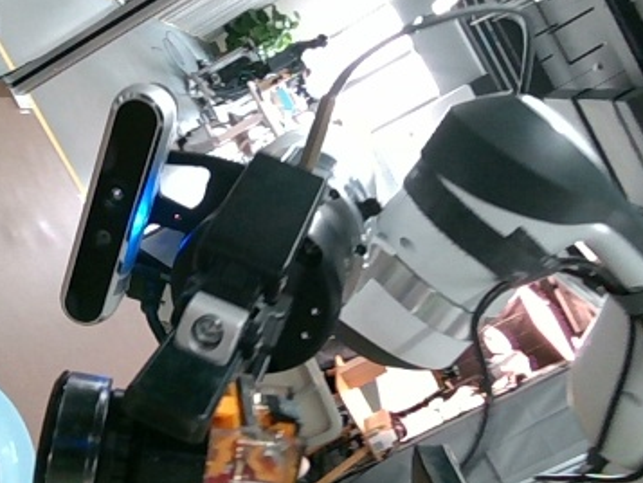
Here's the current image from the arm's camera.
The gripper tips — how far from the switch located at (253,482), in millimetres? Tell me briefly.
From the end effector fingertips to the switch located at (253,482) it is 136 mm.
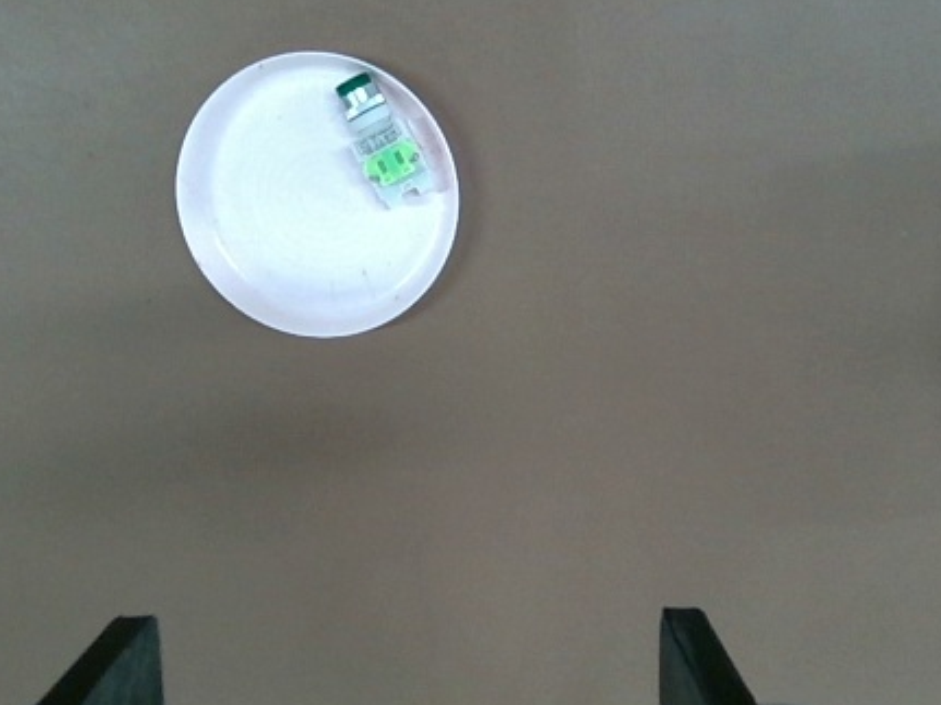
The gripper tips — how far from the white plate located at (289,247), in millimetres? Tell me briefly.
From the end effector fingertips to the white plate located at (289,247) it is 436 mm.
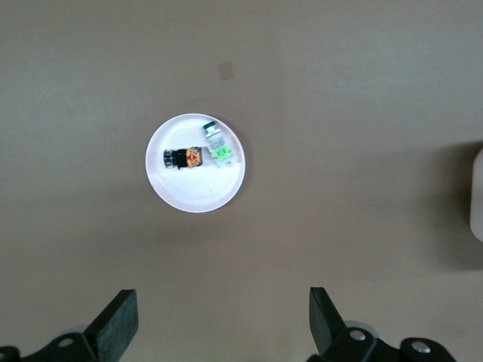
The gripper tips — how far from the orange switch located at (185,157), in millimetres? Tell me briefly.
From the end effector fingertips to the orange switch located at (185,157) it is 390 mm.
